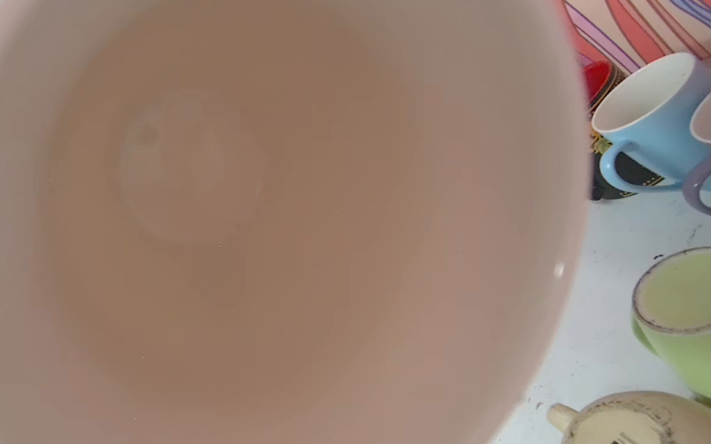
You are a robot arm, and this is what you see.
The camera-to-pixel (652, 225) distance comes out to 48.9cm.
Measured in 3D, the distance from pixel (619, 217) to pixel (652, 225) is 4.3cm.
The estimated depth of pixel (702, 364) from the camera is 26.9cm.
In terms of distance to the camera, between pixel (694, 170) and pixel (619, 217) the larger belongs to pixel (619, 217).
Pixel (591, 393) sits 41.7cm from the camera.
